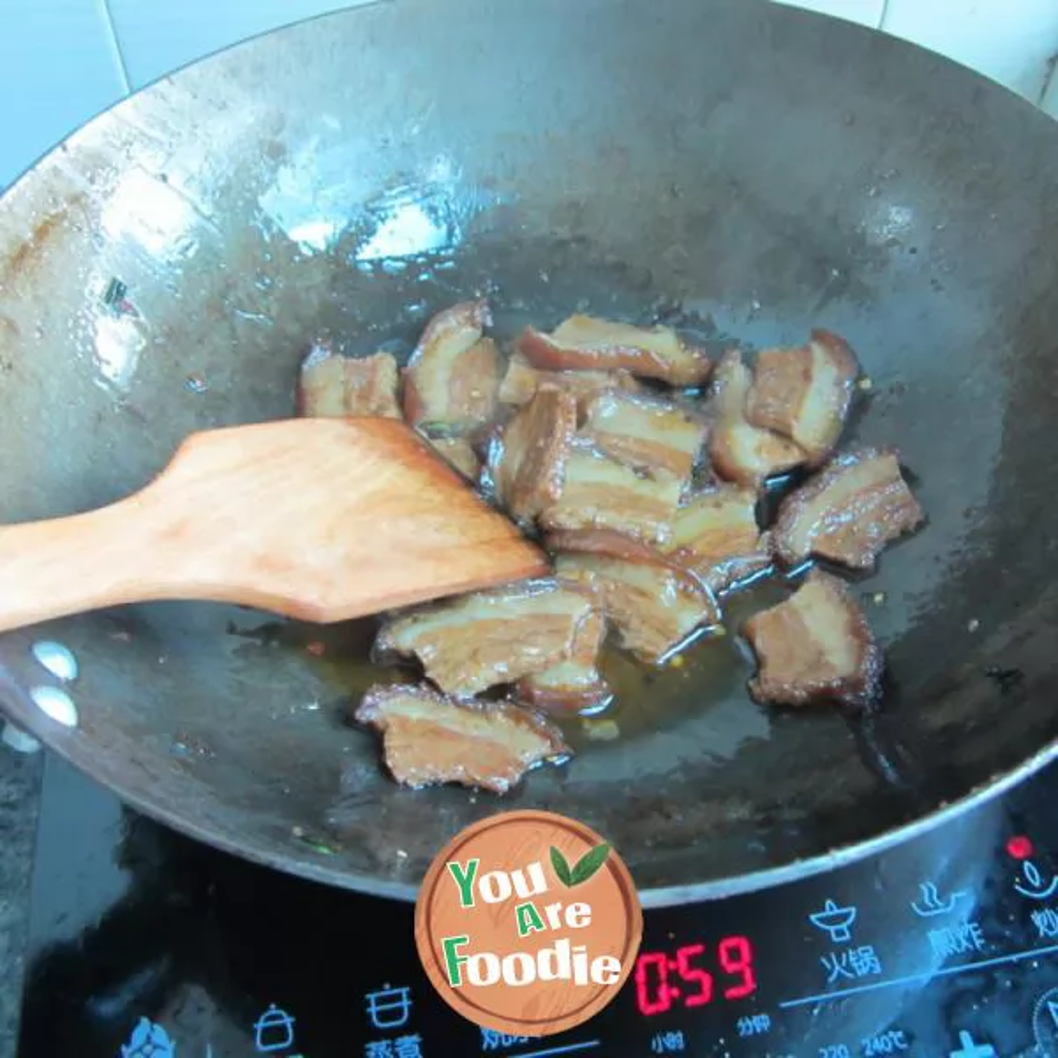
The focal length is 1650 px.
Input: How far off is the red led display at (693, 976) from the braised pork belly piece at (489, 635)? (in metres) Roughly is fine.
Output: 0.12
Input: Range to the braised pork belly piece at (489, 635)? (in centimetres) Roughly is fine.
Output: 50
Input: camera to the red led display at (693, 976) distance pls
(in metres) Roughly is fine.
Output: 0.43
